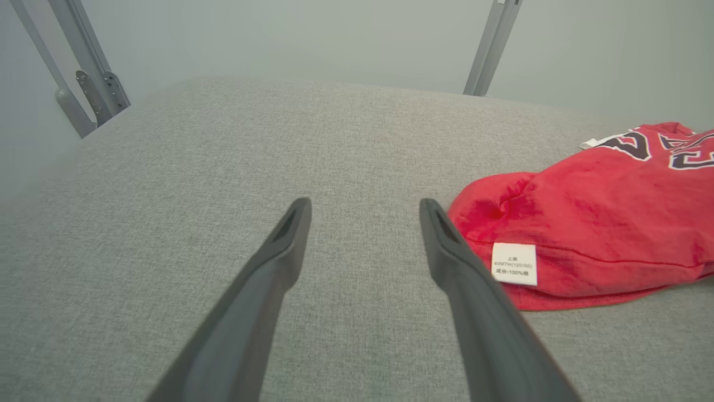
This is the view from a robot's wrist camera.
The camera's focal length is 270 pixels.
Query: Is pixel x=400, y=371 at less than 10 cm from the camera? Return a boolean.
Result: false
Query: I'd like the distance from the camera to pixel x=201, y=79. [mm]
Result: I'd estimate 384 mm.
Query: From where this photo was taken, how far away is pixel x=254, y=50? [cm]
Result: About 63.5 cm from the camera.
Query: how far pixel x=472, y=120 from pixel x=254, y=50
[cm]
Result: Looks like 55.3 cm.
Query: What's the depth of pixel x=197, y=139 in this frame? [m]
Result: 0.266 m from the camera.
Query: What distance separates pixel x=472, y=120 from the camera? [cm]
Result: 32.9 cm, roughly.
